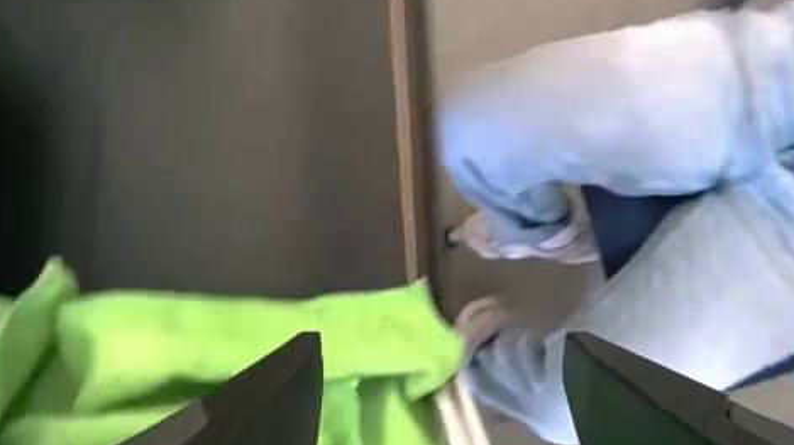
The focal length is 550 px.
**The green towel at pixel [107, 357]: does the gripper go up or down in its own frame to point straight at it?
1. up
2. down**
2

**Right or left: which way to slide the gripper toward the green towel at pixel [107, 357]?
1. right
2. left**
2

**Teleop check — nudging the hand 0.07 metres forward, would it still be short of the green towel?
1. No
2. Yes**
2

